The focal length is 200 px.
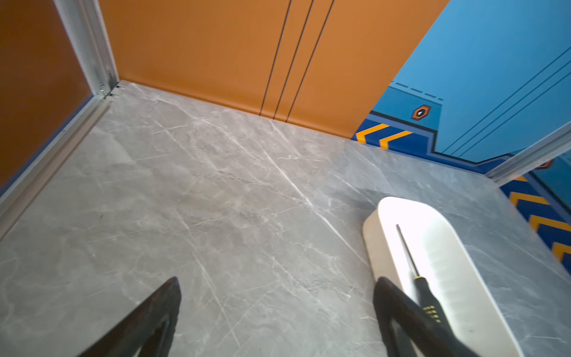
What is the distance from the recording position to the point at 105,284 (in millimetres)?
227

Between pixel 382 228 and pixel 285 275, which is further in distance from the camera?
pixel 382 228

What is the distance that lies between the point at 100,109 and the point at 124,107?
36mm

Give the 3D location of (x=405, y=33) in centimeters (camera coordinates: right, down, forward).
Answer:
(25.5, -26.7, 40.4)

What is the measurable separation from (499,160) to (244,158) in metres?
0.882

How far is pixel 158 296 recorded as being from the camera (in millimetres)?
78

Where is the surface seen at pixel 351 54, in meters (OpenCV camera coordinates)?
(0.156, -0.243, 0.430)

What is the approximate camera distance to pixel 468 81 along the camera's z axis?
1.581 feet

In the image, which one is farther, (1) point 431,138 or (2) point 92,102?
(1) point 431,138

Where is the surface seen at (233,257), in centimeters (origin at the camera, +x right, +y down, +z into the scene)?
(-6.5, 10.9, 28.6)

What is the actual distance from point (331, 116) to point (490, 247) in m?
0.482

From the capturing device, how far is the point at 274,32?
0.396m

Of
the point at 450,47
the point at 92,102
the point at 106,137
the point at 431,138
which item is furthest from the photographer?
the point at 431,138

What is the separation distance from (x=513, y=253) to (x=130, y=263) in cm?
80.3

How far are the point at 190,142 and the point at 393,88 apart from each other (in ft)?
1.578

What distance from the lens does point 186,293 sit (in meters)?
0.245

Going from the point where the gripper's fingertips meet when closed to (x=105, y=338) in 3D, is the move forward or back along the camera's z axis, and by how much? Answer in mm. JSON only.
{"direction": "back", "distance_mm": 34}

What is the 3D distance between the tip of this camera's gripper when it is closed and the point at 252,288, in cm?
20.2

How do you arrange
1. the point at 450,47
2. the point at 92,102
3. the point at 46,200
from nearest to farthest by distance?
the point at 46,200
the point at 92,102
the point at 450,47

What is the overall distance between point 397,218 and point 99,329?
47.7 cm

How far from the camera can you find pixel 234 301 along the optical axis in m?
0.255

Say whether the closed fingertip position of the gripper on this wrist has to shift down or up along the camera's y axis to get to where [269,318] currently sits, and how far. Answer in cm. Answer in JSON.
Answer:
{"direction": "down", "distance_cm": 12.0}

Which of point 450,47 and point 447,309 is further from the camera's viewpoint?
point 450,47

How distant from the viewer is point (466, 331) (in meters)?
0.319

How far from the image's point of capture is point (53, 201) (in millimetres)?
257

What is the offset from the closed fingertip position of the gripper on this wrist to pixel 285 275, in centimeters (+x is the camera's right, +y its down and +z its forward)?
(0.9, 8.6, 19.8)

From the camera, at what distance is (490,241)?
1.607 feet
